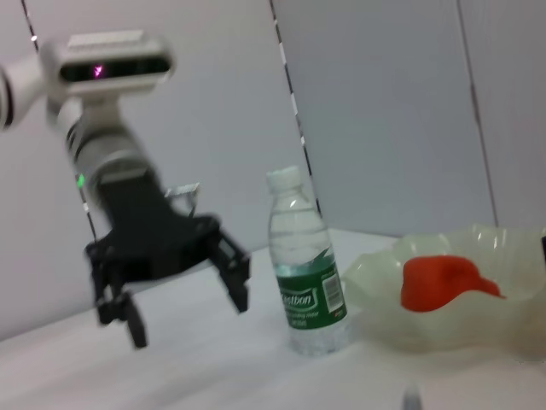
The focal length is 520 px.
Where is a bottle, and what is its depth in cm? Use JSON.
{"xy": [306, 273], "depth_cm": 46.4}
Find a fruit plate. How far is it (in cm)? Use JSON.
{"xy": [375, 273], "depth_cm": 55.1}
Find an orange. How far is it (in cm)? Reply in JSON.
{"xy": [444, 283], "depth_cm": 45.9}
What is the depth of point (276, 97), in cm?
96.1
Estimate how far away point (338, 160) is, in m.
0.908
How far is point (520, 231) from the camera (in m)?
0.539
